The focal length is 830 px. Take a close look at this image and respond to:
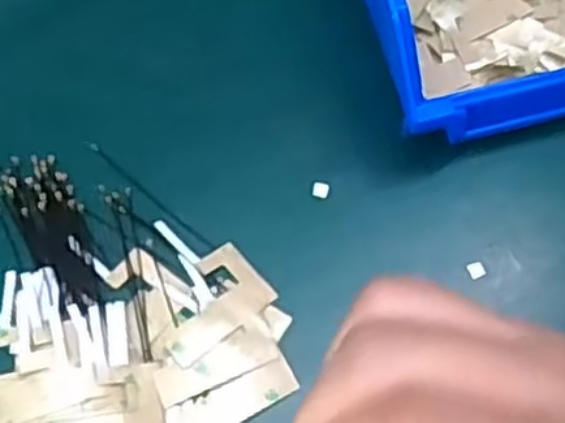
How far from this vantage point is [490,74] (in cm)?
33.1

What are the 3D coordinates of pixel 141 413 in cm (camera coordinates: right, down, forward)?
(-4.6, 6.6, 29.1)

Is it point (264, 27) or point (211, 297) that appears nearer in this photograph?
point (211, 297)

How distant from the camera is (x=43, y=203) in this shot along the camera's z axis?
1.072 ft

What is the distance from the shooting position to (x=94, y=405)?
291 millimetres

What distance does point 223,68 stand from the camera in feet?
1.15

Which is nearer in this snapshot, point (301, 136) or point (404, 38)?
point (404, 38)

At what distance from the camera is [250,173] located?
33.3cm

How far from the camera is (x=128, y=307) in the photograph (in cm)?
30.9

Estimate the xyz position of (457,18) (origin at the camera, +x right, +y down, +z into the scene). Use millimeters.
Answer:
(74, -81, 336)

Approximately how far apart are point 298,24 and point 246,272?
0.11 metres

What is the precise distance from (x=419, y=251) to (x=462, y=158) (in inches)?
1.66

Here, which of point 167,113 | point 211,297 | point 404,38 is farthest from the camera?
point 167,113

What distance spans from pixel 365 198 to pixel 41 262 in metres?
0.12

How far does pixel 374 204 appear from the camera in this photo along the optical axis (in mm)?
325

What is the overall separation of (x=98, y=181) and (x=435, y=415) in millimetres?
219

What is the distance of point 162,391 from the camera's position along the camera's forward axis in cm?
29.5

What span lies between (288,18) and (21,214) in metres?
0.13

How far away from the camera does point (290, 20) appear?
35.1 cm

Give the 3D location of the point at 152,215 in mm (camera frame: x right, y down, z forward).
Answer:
(-49, 1, 325)

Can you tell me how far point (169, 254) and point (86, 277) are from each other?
0.099ft

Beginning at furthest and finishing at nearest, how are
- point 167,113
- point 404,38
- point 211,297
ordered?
1. point 167,113
2. point 211,297
3. point 404,38

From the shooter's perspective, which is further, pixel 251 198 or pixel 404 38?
pixel 251 198
